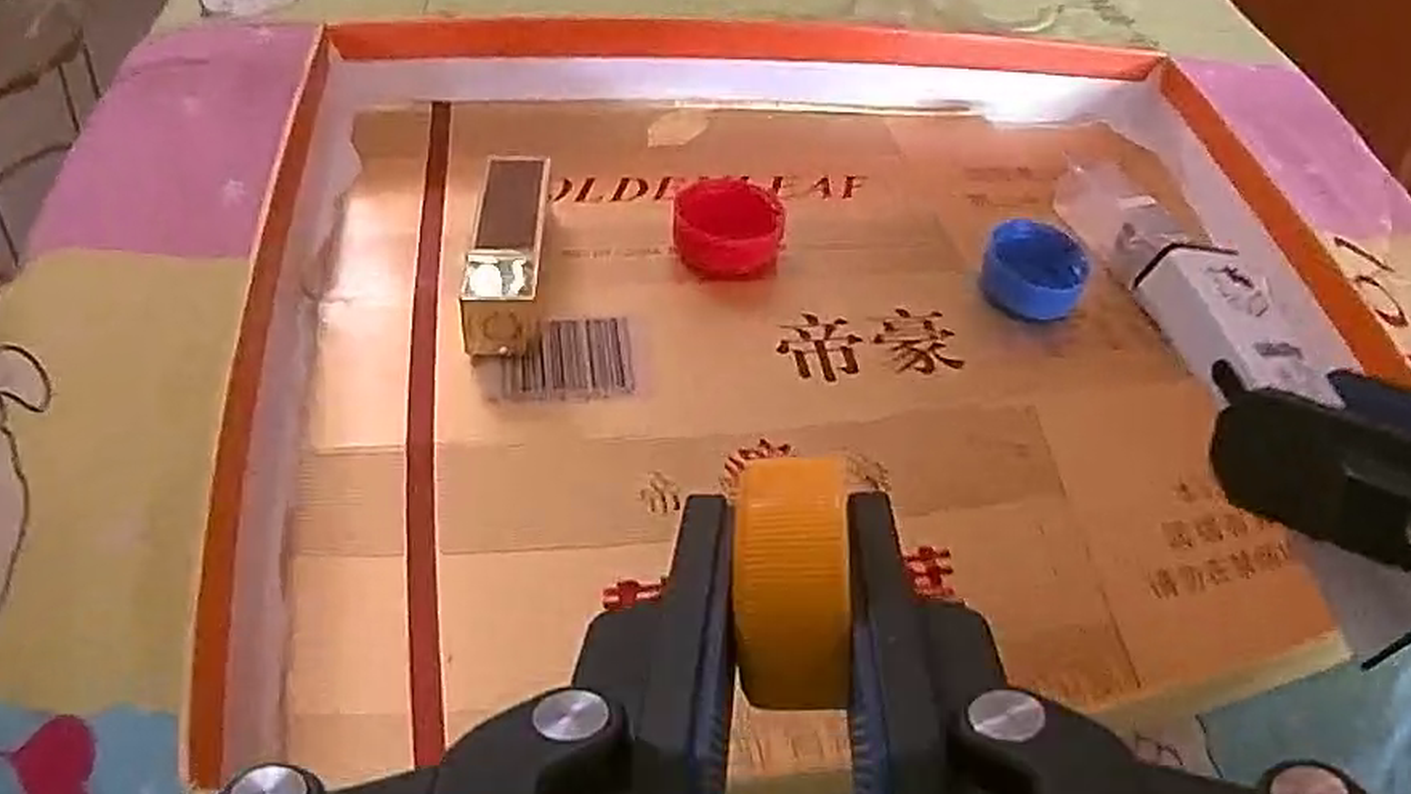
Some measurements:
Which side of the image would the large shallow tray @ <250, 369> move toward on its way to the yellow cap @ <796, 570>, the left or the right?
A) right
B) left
A
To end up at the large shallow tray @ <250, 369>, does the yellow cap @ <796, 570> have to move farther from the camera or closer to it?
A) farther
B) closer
A
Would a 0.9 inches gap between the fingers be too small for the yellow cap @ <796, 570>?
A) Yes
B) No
B
